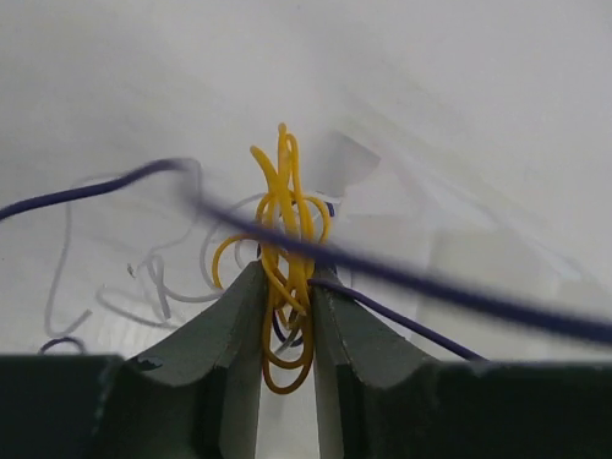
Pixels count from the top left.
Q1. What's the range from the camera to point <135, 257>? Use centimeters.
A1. About 21 centimeters.

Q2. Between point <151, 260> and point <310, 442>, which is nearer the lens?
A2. Point <151, 260>.

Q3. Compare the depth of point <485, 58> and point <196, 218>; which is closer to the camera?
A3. Point <196, 218>.

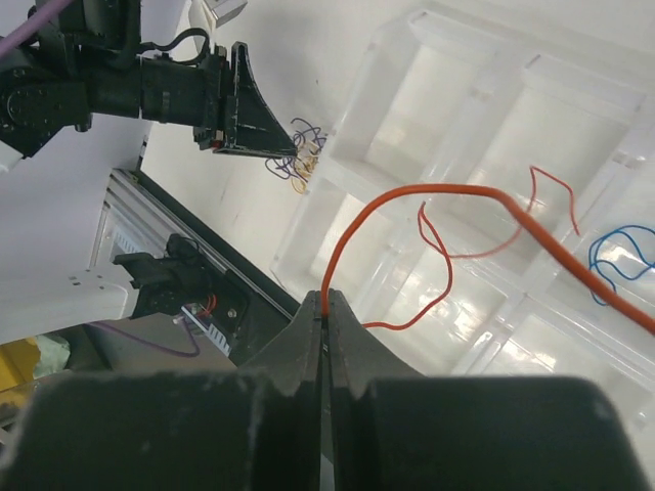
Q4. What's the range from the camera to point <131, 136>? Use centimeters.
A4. About 77 centimeters.

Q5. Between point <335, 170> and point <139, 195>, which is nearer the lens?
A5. Point <335, 170>.

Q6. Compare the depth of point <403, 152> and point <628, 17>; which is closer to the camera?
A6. Point <628, 17>.

